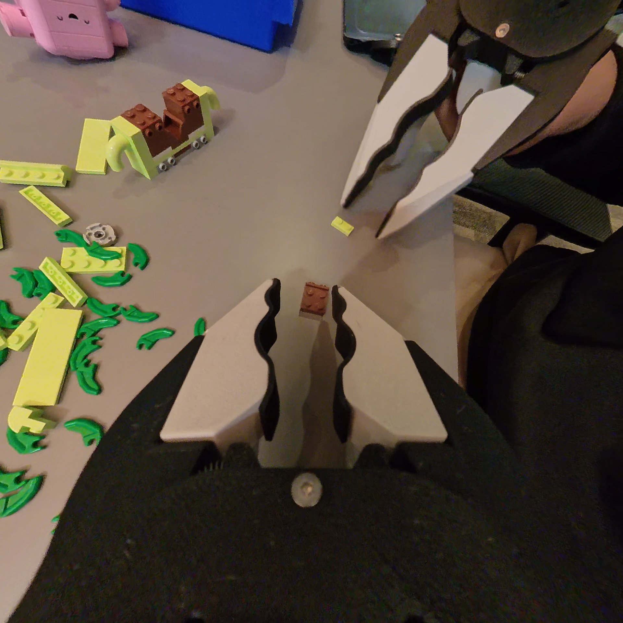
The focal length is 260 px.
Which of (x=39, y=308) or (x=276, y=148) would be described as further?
(x=276, y=148)

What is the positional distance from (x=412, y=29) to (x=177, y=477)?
24.0 cm

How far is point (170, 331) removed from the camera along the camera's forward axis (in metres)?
0.147

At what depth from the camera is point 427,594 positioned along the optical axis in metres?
0.039

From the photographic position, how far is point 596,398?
0.447ft

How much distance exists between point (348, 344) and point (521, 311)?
5.52 inches

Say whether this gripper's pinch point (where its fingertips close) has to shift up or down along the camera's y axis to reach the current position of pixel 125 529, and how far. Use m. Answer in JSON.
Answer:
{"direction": "down", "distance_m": 0.052}

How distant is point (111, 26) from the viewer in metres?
0.205

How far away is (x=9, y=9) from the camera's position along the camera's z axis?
0.171 meters

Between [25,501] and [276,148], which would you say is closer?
[25,501]

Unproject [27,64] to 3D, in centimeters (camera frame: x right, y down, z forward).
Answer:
(-21.2, -18.5, 19.5)

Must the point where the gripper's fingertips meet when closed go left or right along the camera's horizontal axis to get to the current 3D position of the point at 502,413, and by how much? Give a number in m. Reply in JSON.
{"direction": "right", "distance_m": 0.111}

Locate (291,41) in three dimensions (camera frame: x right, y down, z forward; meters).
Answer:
(-0.021, -0.281, 0.272)

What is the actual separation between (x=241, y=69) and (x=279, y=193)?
14.4 centimetres

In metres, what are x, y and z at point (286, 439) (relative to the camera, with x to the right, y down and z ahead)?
(-0.014, 0.070, 0.143)

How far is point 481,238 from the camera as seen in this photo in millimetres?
1161

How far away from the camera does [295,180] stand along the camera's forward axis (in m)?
0.208

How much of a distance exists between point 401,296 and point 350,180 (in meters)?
0.090

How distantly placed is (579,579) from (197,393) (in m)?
0.193

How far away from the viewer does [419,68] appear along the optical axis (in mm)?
154

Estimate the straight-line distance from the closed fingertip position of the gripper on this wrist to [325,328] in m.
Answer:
0.032

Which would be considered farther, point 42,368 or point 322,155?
point 322,155

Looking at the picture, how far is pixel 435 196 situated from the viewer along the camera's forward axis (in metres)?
0.162

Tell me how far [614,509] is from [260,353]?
0.180 meters

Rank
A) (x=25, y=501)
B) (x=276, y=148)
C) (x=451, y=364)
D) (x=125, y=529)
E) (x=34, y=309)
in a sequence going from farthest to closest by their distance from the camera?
(x=276, y=148) > (x=451, y=364) > (x=34, y=309) > (x=25, y=501) > (x=125, y=529)

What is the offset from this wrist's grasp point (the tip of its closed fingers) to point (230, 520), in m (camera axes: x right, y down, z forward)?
(-0.014, 0.051, -0.107)

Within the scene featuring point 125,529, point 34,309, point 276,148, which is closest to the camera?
point 125,529
